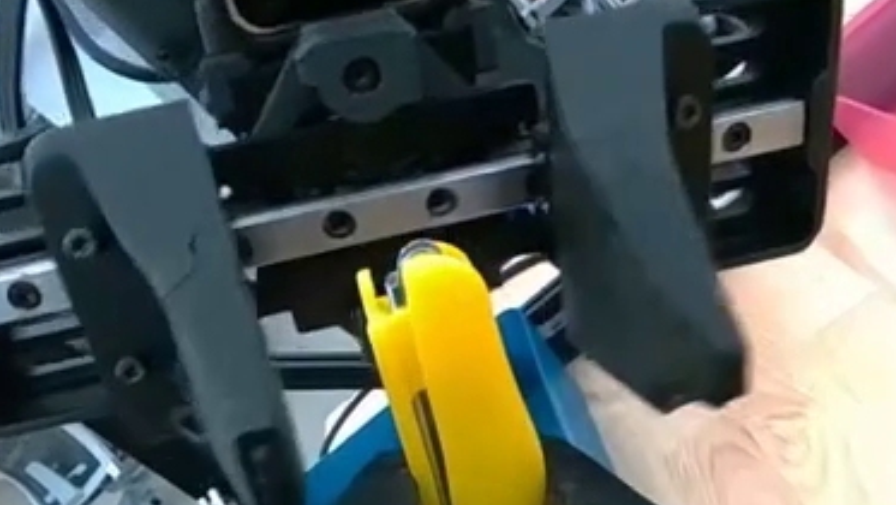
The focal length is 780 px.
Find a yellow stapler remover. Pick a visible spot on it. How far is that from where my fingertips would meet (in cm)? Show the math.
Where the fingertips would meet: pixel (469, 474), depth: about 10.9 cm
Yellow stapler remover: pixel (469, 438), depth: about 9.0 cm
Ahead = object depth - fingertip depth = 9.0 - 10.9 = -1.9 cm
Right of the fingertips: about -0.2 cm
Down from the fingertips: about -0.7 cm
Distance = sqrt(ahead^2 + right^2 + down^2) = sqrt((-1.9)^2 + (-0.2)^2 + (-0.7)^2) = 2.0 cm
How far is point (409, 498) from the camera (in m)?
0.086
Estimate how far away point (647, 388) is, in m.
0.103
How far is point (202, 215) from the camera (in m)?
0.119
